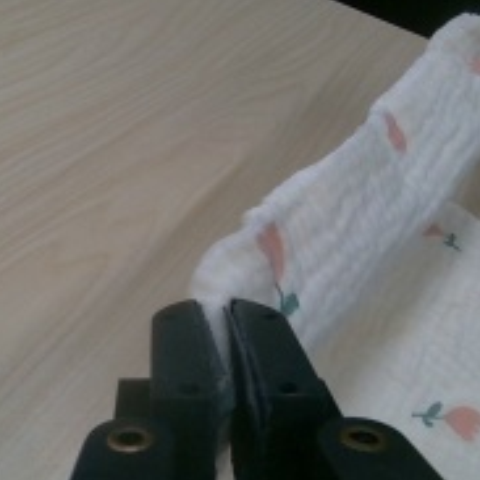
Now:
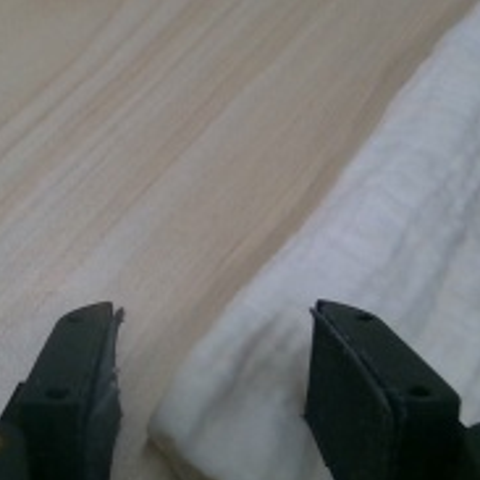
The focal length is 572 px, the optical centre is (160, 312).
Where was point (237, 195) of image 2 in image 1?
hidden
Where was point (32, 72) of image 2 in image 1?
[48, 316]
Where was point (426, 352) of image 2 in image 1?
out of view
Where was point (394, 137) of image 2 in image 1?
hidden
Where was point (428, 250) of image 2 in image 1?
hidden
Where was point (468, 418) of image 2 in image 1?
out of view
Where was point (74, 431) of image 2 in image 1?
on the gripper
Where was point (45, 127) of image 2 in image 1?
[55, 354]
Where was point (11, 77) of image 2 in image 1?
[34, 321]
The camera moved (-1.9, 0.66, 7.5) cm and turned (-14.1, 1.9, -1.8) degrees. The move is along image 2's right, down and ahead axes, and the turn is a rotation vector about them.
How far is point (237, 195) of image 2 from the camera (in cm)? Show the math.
Same point in image 1: hidden, so can't triangulate
Depth ≈ 14.3 cm
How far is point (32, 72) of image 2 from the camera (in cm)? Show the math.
Same point in image 1: (48, 316)
Lens distortion: small
With the camera's turn undone = (48, 316) rotated by (14.1, -1.9, 1.8) degrees = (27, 168)
Disparity in y = 168 - 72 = 96 px
Pixels from centre = 168 - 312 = -144 px
Depth = (focal length · move down - pixels from centre · move ahead) / disparity = (572 · 0.66 - (-144) · 7.5) / 96 = (377.52 - (-1080)) / 96 = 1457.52 / 96 = 15.2 cm
